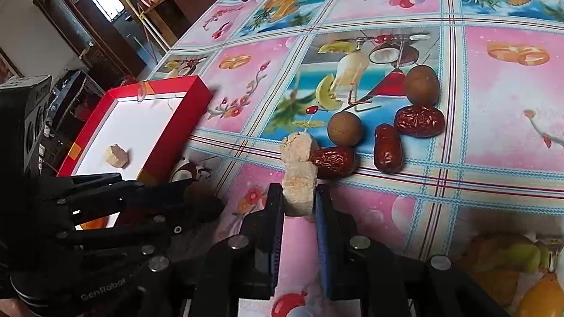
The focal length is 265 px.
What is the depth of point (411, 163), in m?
0.14
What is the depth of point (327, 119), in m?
0.18
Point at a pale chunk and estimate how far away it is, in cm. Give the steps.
Pixel: (300, 187)
Endpoints: (283, 187), (314, 190)
Size in the image = √((314 − 283)² + (190 − 187)²) = 31 px
Physical size ≈ 1.5 cm
Distance from the camera = focal length × physical size ÷ size in the image = 265 × 1.5 ÷ 31 = 12.8 cm
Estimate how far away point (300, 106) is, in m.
0.20
